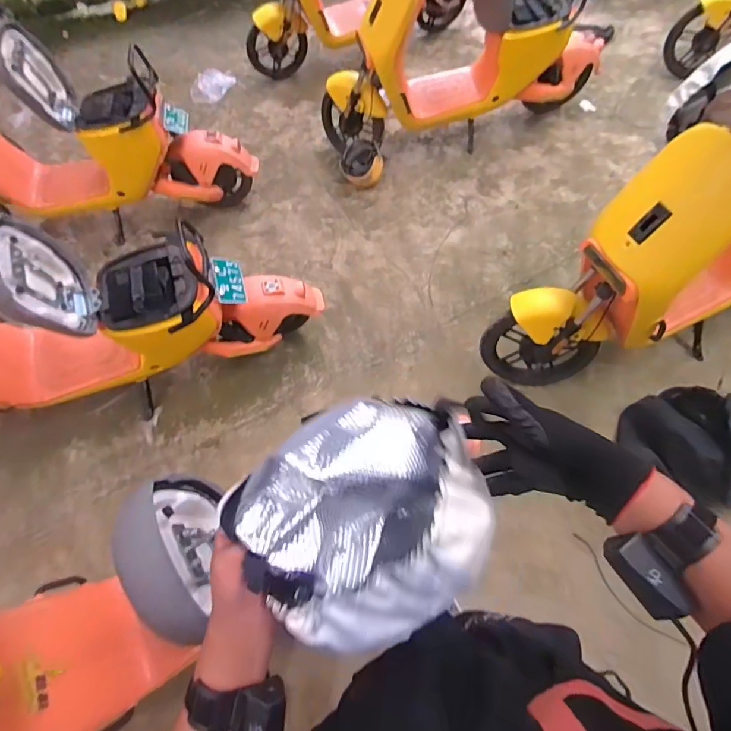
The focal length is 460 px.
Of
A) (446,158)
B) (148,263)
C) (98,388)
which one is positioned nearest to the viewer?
(148,263)

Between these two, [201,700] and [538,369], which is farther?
[538,369]

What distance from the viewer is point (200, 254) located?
4.184ft

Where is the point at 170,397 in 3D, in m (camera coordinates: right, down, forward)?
(-0.749, 0.122, 1.770)

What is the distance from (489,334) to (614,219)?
51.7 centimetres

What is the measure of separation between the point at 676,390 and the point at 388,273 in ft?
3.88

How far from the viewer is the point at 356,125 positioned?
88.09 inches

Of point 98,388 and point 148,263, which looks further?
point 98,388

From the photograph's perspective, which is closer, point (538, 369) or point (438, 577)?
point (438, 577)

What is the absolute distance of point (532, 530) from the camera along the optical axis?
1.39 m

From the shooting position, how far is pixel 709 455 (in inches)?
56.21

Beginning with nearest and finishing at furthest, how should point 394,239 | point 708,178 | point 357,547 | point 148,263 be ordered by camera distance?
point 357,547, point 708,178, point 148,263, point 394,239

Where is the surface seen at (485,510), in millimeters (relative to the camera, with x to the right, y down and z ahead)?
(119, 144, 458)

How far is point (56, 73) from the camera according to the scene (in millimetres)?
1806

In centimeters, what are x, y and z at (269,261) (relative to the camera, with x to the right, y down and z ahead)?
(-43.5, -47.0, 209.1)

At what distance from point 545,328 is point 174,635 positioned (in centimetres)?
126.9

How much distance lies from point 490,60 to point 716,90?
3.874 feet

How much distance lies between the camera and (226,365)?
186.4 centimetres

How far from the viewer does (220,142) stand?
1953 millimetres

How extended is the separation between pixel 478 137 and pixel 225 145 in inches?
50.97

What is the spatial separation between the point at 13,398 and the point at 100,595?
32.27 inches

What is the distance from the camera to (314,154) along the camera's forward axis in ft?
8.17

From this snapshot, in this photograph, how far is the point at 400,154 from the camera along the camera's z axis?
2.42 metres
